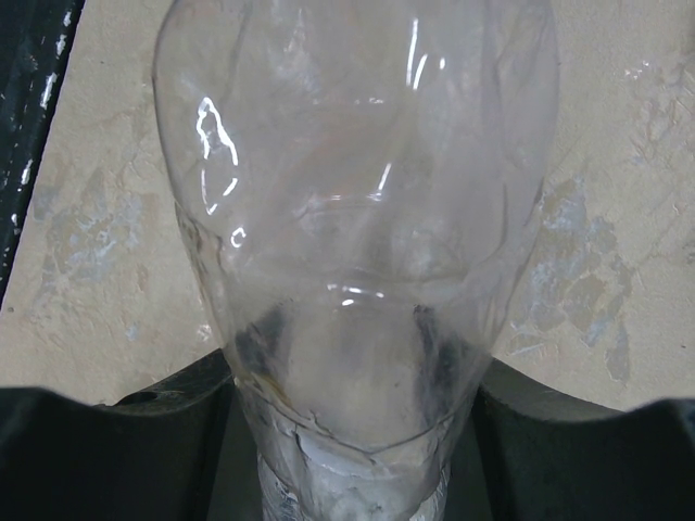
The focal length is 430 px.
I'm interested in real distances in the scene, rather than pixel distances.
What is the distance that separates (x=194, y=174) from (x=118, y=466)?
0.660ft

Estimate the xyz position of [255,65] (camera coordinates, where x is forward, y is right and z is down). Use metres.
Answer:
(0.219, -0.052, -0.104)

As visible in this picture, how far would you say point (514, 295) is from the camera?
230 mm

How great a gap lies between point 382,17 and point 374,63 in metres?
0.022

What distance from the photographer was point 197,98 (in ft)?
0.724

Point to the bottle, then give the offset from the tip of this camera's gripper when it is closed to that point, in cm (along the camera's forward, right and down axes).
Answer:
(359, 163), offset (7.5, 0.3, -7.2)

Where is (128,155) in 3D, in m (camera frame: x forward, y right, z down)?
(0.220, -0.118, -0.058)

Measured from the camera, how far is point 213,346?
9.18 inches

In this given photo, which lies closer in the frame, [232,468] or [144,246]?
[232,468]

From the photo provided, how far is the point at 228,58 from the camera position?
0.218 metres

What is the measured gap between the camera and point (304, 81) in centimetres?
22.0

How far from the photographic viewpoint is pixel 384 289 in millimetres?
230

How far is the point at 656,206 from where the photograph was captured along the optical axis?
22.4 cm

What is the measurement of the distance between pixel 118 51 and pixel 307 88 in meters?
0.097

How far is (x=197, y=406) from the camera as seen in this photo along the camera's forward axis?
0.223 ft

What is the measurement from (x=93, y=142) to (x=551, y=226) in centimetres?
24.4
